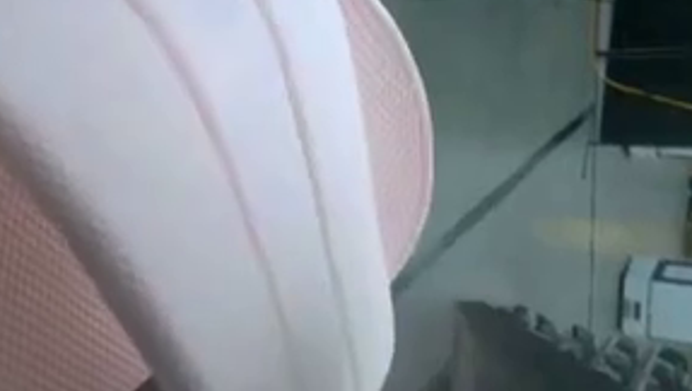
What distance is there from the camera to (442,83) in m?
2.695

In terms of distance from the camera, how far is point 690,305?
5230mm

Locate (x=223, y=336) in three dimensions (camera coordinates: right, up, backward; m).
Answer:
(-0.013, -0.015, -0.083)

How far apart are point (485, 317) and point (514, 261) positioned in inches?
137.63

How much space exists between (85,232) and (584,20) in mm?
4141

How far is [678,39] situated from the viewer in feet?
13.008

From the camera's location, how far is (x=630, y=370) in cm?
289.9

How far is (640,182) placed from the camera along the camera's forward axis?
16.842ft

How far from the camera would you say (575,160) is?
13.512ft

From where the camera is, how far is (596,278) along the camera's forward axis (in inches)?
188.03

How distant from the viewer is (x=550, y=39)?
11.721ft

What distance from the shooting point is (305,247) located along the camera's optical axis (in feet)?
0.322

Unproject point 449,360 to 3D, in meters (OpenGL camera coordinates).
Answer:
(0.388, -0.628, -3.008)

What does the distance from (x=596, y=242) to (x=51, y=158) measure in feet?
15.925

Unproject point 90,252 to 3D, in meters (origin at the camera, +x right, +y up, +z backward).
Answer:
(-0.025, -0.005, -0.074)
